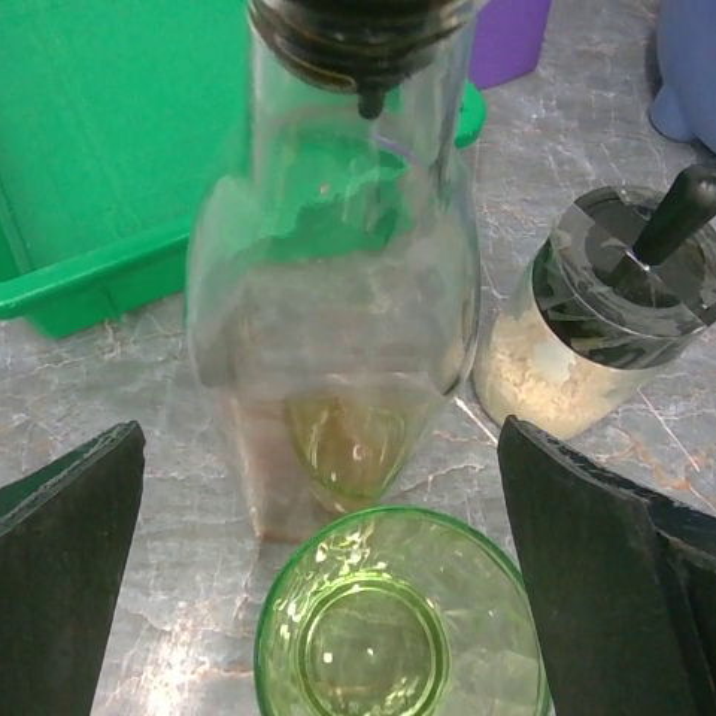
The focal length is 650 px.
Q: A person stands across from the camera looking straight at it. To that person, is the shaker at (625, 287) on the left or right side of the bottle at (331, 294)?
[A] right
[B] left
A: B
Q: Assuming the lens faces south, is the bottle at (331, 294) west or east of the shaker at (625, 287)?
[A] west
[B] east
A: B
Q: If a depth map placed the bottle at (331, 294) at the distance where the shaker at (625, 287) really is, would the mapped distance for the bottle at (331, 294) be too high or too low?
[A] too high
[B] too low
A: A
